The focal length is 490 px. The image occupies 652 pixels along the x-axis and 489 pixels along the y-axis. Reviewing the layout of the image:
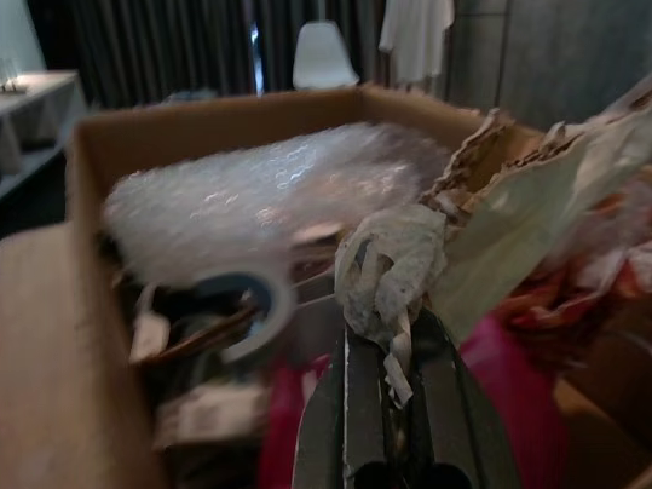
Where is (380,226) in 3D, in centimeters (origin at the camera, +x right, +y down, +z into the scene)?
(1.1, -0.3, 9.6)

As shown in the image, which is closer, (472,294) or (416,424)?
(416,424)

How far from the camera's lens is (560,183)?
0.364ft

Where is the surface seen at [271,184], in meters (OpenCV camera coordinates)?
(-0.031, -0.034, 0.279)

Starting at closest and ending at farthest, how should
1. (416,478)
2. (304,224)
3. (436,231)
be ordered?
(416,478) → (436,231) → (304,224)

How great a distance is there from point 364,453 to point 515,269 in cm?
6.6

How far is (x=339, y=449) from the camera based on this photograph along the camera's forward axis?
0.223ft

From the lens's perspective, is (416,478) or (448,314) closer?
(416,478)

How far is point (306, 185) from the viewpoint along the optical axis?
279mm

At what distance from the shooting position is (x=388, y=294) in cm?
8.6

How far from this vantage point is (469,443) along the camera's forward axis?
0.067 m

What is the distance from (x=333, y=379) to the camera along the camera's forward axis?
7.8 cm

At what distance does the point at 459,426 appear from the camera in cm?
6.9

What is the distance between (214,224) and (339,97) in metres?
0.277

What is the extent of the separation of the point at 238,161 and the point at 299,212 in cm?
5.9

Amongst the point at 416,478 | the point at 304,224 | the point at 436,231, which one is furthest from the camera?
the point at 304,224

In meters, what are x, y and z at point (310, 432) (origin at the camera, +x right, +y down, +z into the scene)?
(-0.002, 0.027, 0.071)

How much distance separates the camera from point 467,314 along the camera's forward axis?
0.112 meters

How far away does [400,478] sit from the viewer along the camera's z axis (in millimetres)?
71

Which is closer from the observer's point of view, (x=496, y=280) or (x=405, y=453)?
(x=405, y=453)

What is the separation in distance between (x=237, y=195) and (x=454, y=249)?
0.182 meters

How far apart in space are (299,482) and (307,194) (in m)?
0.216
